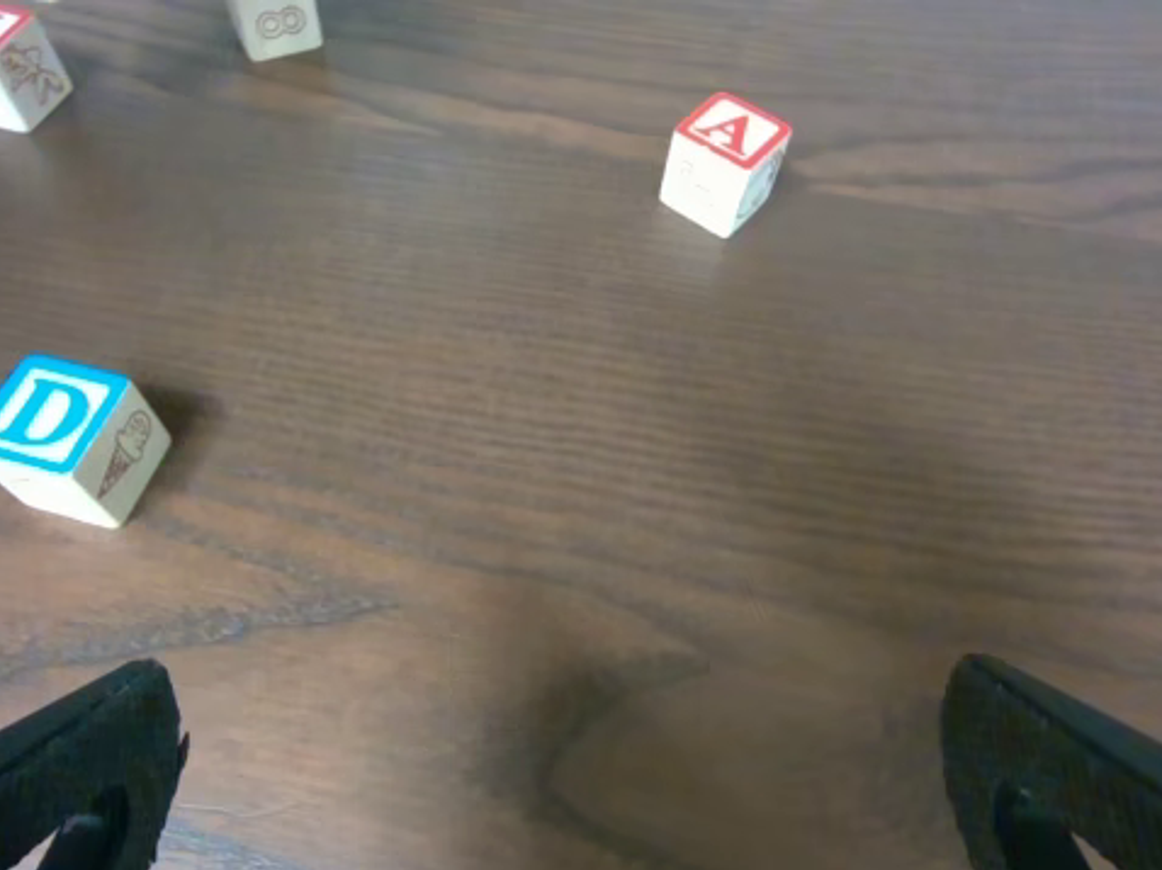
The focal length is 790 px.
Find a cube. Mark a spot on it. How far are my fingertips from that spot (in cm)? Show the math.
Where the fingertips would meet: pixel (545, 723), depth ≈ 9.5 cm
Cube: pixel (71, 441), depth ≈ 18.9 cm
Ahead = object depth - fingertip depth = 18.9 - 9.5 = 9.4 cm
Right of the fingertips ≈ -11.4 cm
Down from the fingertips ≈ -3.3 cm
Total distance = sqrt(ahead^2 + right^2 + down^2) = sqrt(9.4^2 + (-11.4)^2 + (-3.3)^2) = 15.1 cm
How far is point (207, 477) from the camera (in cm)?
21.9
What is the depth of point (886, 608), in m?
0.209
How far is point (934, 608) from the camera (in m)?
0.210
